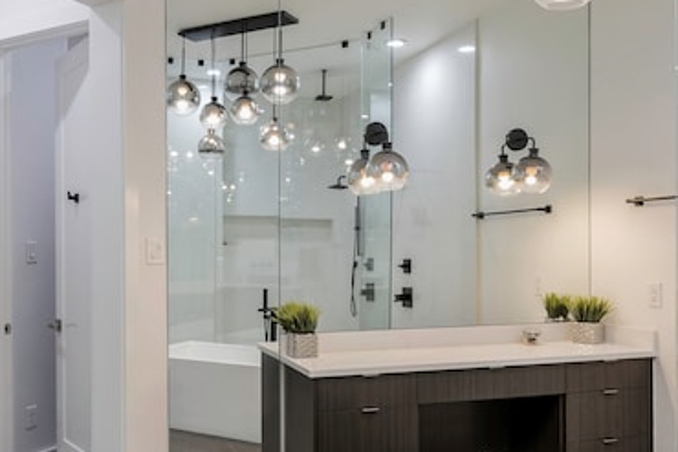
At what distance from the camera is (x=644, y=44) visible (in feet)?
11.5

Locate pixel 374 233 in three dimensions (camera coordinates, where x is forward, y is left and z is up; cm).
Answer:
(361, -19, -4)

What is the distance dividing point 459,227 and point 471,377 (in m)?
0.98

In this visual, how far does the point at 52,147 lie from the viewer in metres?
3.69

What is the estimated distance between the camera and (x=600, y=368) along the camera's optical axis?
331cm

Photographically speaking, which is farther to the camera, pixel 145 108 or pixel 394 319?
pixel 394 319

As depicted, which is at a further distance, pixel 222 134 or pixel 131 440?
pixel 222 134

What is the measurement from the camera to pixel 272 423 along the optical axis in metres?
3.21

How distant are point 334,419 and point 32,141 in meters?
2.31

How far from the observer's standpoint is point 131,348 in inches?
106

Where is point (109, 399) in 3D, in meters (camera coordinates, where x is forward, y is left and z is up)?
(2.68, 1.00, -0.75)

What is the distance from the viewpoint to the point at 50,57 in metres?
3.71

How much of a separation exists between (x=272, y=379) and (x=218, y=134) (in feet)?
4.35

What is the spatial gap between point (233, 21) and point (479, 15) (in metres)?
1.44

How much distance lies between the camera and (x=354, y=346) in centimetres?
332

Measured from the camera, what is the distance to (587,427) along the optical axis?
326 centimetres

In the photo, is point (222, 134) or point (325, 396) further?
point (222, 134)

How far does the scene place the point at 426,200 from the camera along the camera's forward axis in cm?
367

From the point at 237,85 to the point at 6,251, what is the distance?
4.87 feet

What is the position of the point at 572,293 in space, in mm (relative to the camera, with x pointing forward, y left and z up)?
(3815, -1314, -390)

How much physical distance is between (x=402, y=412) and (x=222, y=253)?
1252mm
